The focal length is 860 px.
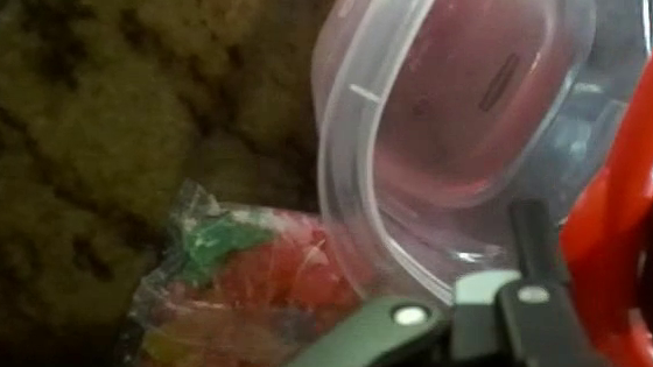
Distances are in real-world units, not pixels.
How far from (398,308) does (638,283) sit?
6.3cm

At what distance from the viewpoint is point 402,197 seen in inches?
11.96

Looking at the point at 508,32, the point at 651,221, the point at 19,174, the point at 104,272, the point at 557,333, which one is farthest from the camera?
the point at 508,32

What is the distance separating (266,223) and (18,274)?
74mm

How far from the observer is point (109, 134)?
0.267 meters

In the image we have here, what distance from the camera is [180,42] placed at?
267 millimetres

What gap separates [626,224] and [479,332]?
47mm

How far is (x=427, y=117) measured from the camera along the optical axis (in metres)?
0.304

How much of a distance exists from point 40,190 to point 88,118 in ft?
0.083

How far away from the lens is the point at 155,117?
0.271 m

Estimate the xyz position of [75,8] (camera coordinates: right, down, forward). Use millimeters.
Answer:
(-70, -49, 252)

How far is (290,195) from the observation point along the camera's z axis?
0.300 metres

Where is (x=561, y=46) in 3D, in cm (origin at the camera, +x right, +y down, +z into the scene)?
(8.9, -5.2, 31.4)

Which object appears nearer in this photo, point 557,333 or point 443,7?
point 557,333

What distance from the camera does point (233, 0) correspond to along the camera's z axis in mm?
270

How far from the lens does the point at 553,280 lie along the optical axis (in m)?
0.130

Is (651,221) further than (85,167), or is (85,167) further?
(85,167)

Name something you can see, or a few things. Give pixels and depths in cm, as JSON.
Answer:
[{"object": "open bowl", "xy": [463, 62], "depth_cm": 30.3}]
